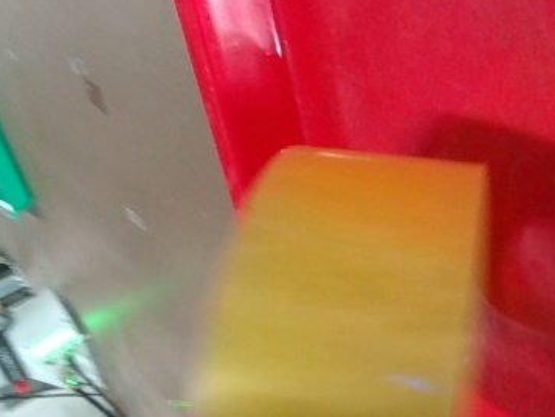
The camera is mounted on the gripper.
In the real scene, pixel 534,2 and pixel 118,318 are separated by 755 millimeters, point to point.
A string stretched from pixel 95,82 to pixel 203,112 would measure 168 millimeters.
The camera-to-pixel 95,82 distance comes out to 464 millimeters.
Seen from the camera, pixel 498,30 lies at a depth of 152 millimeters.
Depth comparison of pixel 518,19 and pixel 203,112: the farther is pixel 203,112.
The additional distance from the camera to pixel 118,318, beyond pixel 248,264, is 683 millimeters.
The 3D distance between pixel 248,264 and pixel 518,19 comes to 91 millimeters.
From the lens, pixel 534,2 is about 140 millimeters away.
